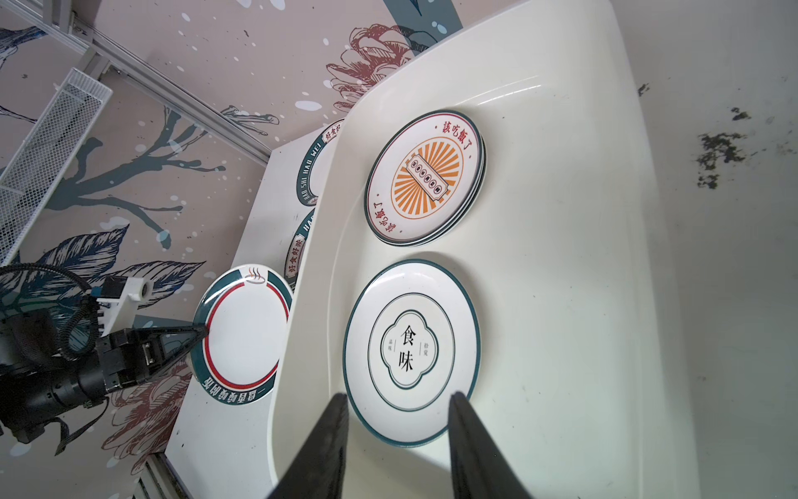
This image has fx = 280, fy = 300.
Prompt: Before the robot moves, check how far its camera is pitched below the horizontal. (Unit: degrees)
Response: 47

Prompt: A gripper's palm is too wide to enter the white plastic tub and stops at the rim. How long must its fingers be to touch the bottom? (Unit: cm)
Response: 9

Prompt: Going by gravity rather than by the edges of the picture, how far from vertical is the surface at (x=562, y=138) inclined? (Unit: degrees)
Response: 83

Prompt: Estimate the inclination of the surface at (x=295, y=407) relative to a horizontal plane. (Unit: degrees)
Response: 85

